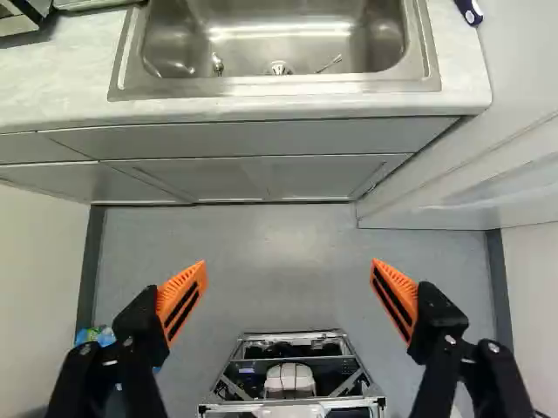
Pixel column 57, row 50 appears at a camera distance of 425 mm.
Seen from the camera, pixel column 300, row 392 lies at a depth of 797 mm.
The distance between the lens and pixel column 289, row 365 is 873 mm.
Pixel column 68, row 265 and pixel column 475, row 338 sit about 2209 mm from each other.
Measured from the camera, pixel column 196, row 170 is 682 mm away.
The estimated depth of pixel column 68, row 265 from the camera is 1074 mm.
